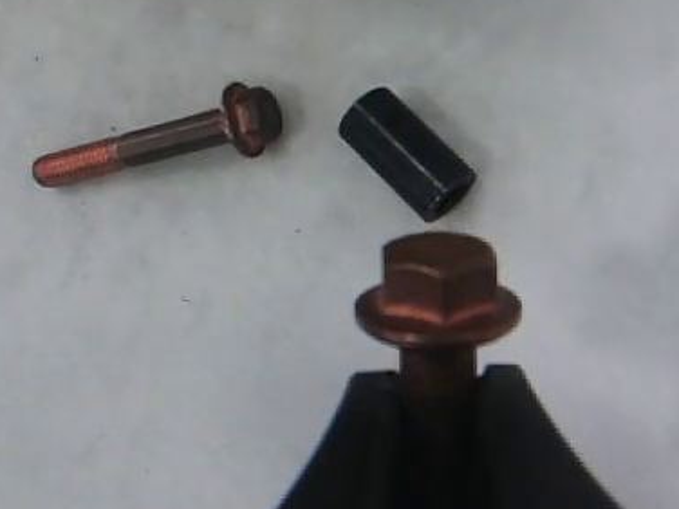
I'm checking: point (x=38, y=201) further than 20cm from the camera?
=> yep
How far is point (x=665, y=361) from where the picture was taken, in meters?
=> Roughly 0.210m.
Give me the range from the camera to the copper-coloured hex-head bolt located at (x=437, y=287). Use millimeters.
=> Estimated at 99mm.
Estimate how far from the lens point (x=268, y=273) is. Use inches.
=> Somewhere near 9.6in.
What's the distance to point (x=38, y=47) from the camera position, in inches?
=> About 10.7in.
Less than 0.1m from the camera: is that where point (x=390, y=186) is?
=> nope
